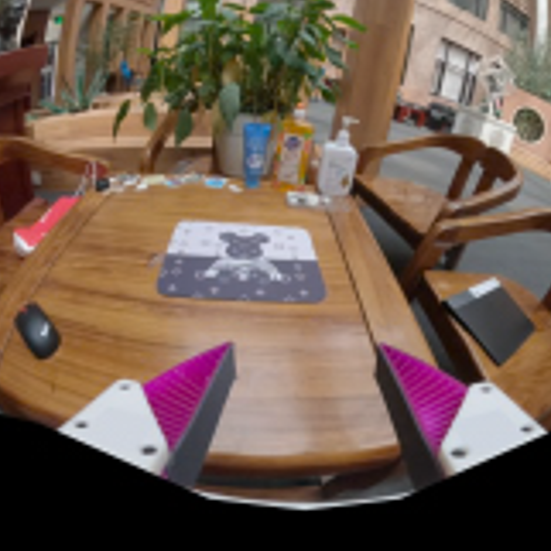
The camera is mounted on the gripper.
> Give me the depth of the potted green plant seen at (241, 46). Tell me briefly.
Maybe 83.9 cm.
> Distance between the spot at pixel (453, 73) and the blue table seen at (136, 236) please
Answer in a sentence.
I can't find the blue table in this picture.
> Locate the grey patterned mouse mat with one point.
(244, 265)
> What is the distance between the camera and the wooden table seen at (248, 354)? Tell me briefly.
Estimated at 35.2 cm.
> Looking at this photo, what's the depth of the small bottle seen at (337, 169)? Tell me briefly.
Somewhere near 68.3 cm.
